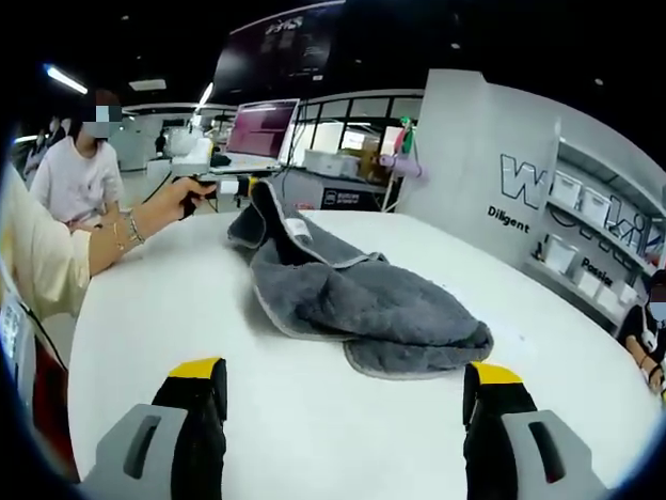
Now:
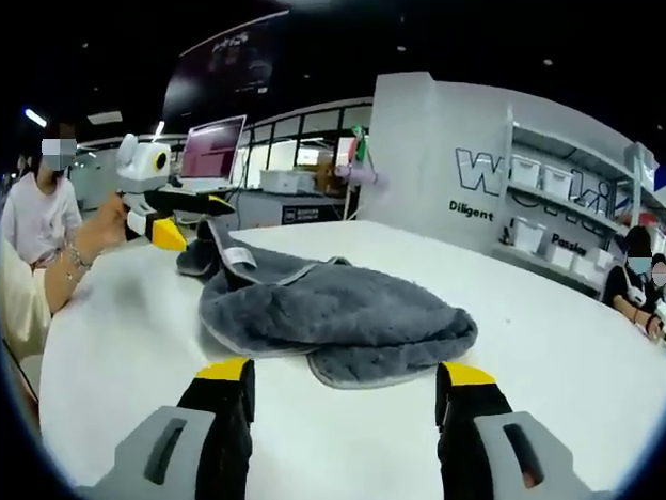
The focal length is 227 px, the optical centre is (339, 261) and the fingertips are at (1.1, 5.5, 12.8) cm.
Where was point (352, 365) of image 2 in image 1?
[381, 356]
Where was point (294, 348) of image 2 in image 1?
[333, 335]
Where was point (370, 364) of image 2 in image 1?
[397, 359]
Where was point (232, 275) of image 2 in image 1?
[292, 247]
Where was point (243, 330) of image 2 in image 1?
[293, 308]
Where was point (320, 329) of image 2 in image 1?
[359, 321]
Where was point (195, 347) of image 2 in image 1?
[240, 320]
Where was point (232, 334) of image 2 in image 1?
[281, 311]
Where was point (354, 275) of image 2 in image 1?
[393, 274]
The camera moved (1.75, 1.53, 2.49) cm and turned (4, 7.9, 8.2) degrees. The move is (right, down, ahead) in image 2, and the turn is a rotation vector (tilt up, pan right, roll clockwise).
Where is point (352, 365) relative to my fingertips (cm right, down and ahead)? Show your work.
In image 1: (381, 356)
Lens distortion: too large to triangulate
Depth by eye ≈ 19.3 cm
Right of the camera ≈ 1.1 cm
Down from the camera ≈ 9.6 cm
Offset = (right, down, depth) - fingertips = (1.1, 9.6, 19.3) - (1.1, 5.5, 12.8) = (0.0, 4.1, 6.5) cm
Between the fingers? no
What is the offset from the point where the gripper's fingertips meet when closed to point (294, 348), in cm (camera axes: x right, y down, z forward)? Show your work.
In image 1: (333, 335)
Lens distortion: too large to triangulate
Depth by eye ≈ 20.9 cm
Right of the camera ≈ -4.5 cm
Down from the camera ≈ 8.7 cm
Offset = (right, down, depth) - fingertips = (-4.5, 8.7, 20.9) - (1.1, 5.5, 12.8) = (-5.6, 3.2, 8.1) cm
Between the fingers? no
